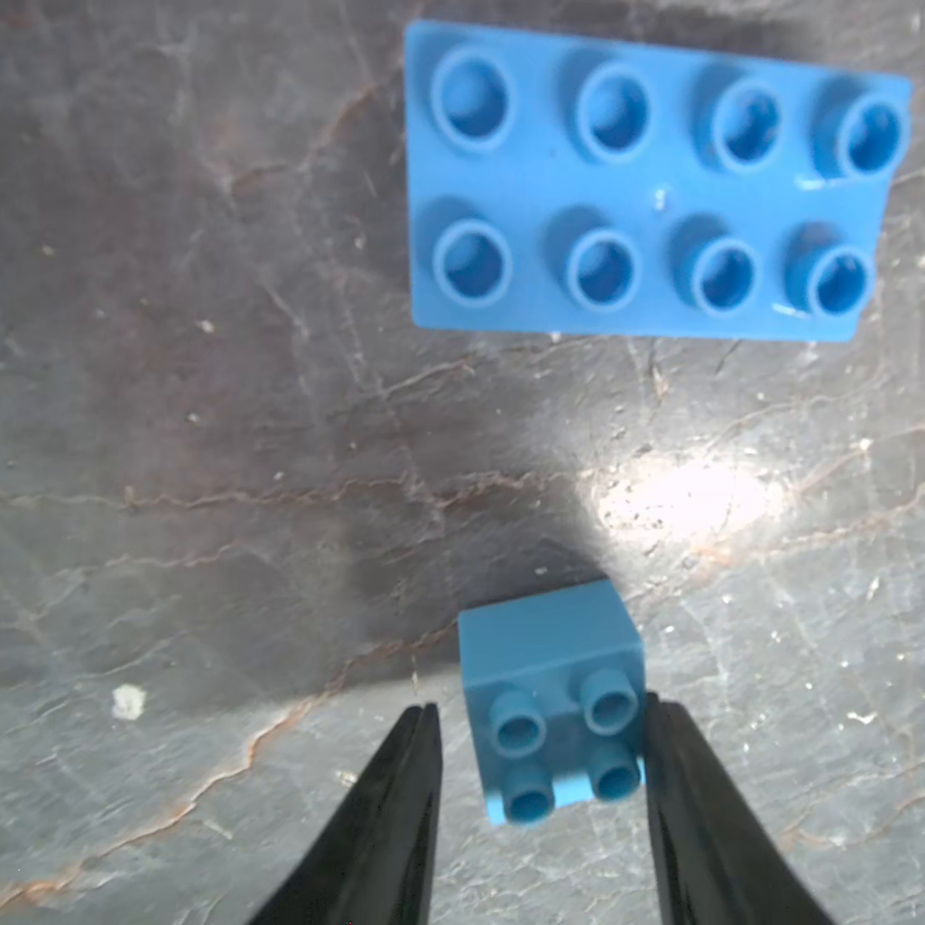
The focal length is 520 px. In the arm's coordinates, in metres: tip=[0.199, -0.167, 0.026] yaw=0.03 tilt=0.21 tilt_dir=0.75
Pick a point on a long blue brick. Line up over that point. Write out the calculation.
Long blue brick: at (650, 183)
Spot straight below the gripper: (532, 744)
Gap right in the image ≈ 0.015 m
Gap up in the image ≈ 0.088 m
Image right, in the arm's axes = (cos(yaw), sin(yaw)) = (cos(0.03), sin(0.03)) = (1.000, 0.030)
Image up, in the arm's axes = (-sin(yaw), cos(yaw)) = (-0.030, 1.000)
Move = gap right * image right + gap up * image up = 0.015 * (1.000, 0.030) + 0.088 * (-0.030, 1.000) = (0.012, 0.088) m
Goal = tip + move = (0.199, -0.167) + (0.012, 0.088) = (0.211, -0.079) m
Distance to move = sqrt(0.012^2 + 0.088^2) = 0.089 m
Lined up already (within 0.02 m)? 0.089 >= 0.02, so no
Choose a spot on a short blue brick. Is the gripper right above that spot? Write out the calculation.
Short blue brick: at (554, 704)
Spot straight below the gripper: (532, 744)
Gap right in the image ≈ 0.003 m
Gap up in the image ≈ 0.012 m
Image right, in the arm's axes = (cos(yaw), sin(yaw)) = (cos(0.03), sin(0.03)) = (1.000, 0.030)
Image up, in the arm's axes = (-sin(yaw), cos(yaw)) = (-0.030, 1.000)
Move = gap right * image right + gap up * image up = 0.003 * (1.000, 0.030) + 0.012 * (-0.030, 1.000) = (0.003, 0.012) m
Goal = tip + move = (0.199, -0.167) + (0.003, 0.012) = (0.202, -0.155) m
Distance to move = sqrt(0.003^2 + 0.012^2) = 0.012 m
Lined up (within 0.02 m)? 0.012 < 0.02, so yes
